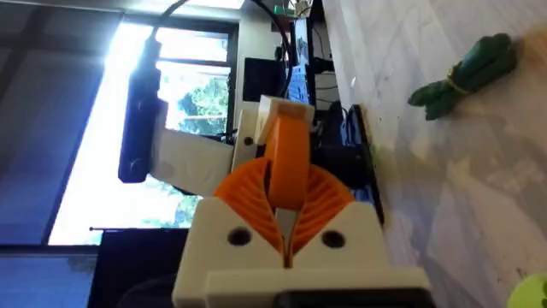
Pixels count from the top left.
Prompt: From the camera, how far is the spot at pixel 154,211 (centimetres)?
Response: 181.4 centimetres

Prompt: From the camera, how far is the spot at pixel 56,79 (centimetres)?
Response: 200.6 centimetres

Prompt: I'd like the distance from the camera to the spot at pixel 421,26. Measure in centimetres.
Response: 32.3 centimetres

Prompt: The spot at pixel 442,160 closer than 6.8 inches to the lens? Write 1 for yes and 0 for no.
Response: 0

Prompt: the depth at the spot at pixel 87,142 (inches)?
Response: 74.8 inches

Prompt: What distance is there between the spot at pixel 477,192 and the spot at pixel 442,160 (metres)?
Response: 0.049 metres

